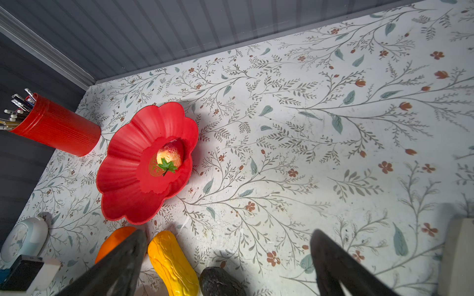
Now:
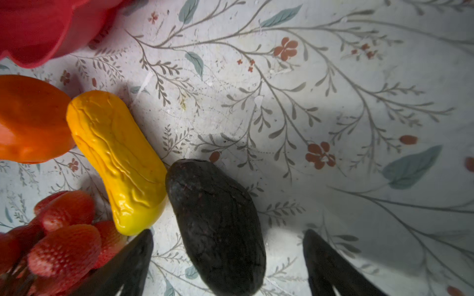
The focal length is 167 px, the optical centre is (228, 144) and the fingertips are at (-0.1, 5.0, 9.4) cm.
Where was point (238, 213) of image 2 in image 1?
[235, 294]
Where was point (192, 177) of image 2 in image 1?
[214, 276]
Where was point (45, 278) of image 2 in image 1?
out of view
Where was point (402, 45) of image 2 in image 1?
[292, 205]
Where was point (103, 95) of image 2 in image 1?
[166, 233]
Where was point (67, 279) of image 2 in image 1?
out of view
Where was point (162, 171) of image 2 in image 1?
[195, 276]
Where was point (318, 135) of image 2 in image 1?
[270, 247]
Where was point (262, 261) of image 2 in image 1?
out of view
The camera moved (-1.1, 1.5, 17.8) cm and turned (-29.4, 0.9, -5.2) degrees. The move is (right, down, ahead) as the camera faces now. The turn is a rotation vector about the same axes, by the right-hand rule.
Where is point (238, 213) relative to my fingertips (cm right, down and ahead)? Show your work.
Match in image 1: (235, 294)
Lens distortion: small, but non-square pixels can throw off triangulation
Depth by eye ≈ 9.9 cm
Right of the camera ≈ 0.6 cm
Down from the camera ≈ 3.9 cm
Offset = (right, down, depth) − fingertips = (0.6, 3.9, 9.9) − (-0.1, 5.0, 9.4) = (0.7, -1.1, 0.5) cm
Between the fingers? maybe
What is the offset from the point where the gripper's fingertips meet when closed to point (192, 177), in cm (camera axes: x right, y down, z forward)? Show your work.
Match in image 1: (214, 276)
Lens distortion: small
Without the rotation = (214, 276) rotated by (29.4, -0.9, 5.2) degrees = (208, 169)
Shift in x = 208 − 192 = 16 px
Pixels from centre = 208 − 228 = -20 px
Depth = (focal length × move right − pixels from centre × move ahead) ÷ shift = (167 × (-1.1) − (-20) × 17.8) ÷ 16 = (-183.7 − (-356)) ÷ 16 = 172.3 ÷ 16 = 10.8 cm
Right of the camera = (x − centre x) × depth ÷ focal length = (192 − 228) × 10.8 ÷ 167 = -2.3 cm
Down from the camera = (y − centre y) × depth ÷ focal length = (177 − 144) × 10.8 ÷ 167 = 2.1 cm
Offset = (right, down, depth) − fingertips = (-2.3, 2.1, 10.8) − (-0.1, 5.0, 9.4) = (-2.2, -2.9, 1.4) cm
Between the fingers? no
